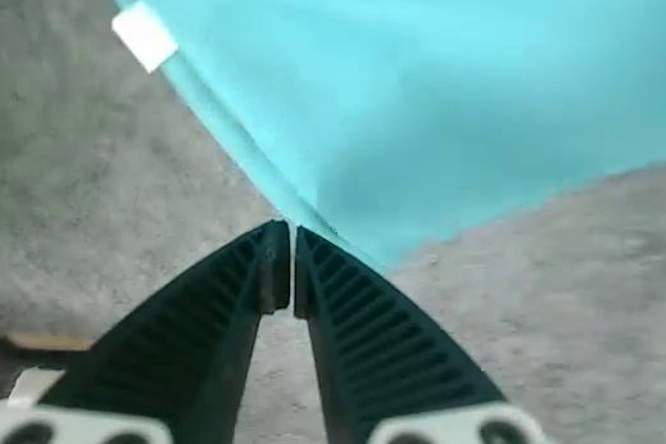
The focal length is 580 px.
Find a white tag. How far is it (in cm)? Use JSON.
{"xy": [146, 37], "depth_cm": 16.0}
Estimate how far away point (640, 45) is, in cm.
14.8
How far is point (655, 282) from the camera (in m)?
0.196
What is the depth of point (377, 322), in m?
0.099
